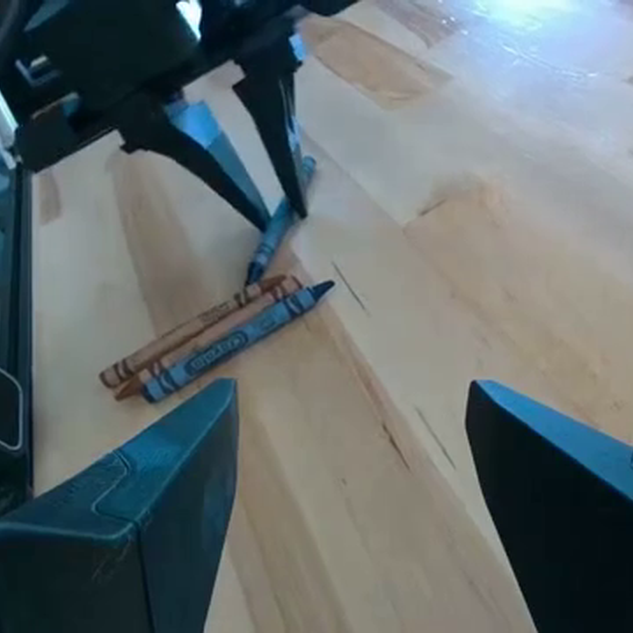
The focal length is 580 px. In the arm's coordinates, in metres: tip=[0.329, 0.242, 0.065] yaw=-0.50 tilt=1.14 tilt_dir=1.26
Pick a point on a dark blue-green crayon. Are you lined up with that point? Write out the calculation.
Dark blue-green crayon: at (204, 359)
Going straight down, the gripper lands at: (459, 552)
Offset right in the picture ≈ -0.091 m
Offset up in the picture ≈ 0.091 m
Picture right, in the arm's axes = (cos(yaw), sin(yaw)) = (cos(-0.50), sin(-0.50)) = (0.878, -0.479)
Picture up, in the arm's axes = (-sin(yaw), cos(yaw)) = (0.479, 0.878)
Move = offset right × picture right + offset up × picture up = -0.091 × (0.878, -0.479) + 0.091 × (0.479, 0.878) = (-0.036, 0.123) m
New position = tip + move = (0.329, 0.242) + (-0.036, 0.123) = (0.293, 0.365) m
Length of the move = √((-0.036)² + 0.123²) = 0.128 m
Lined up (within 0.02 m)? 0.128 ≥ 0.02, so no
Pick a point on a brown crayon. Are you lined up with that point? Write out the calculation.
Brown crayon: at (118, 371)
Going straight down, the gripper lands at: (459, 552)
Offset right in the picture ≈ -0.134 m
Offset up in the picture ≈ 0.094 m
Picture right, in the arm's axes = (cos(yaw), sin(yaw)) = (cos(-0.50), sin(-0.50)) = (0.878, -0.479)
Picture up, in the arm's axes = (-sin(yaw), cos(yaw)) = (0.479, 0.878)
Move = offset right × picture right + offset up × picture up = -0.134 × (0.878, -0.479) + 0.094 × (0.479, 0.878) = (-0.073, 0.147) m
New position = tip + move = (0.329, 0.242) + (-0.073, 0.147) = (0.256, 0.389) m
Length of the move = √((-0.073)² + 0.147²) = 0.164 m
Lined up (within 0.02 m)? 0.164 ≥ 0.02, so no
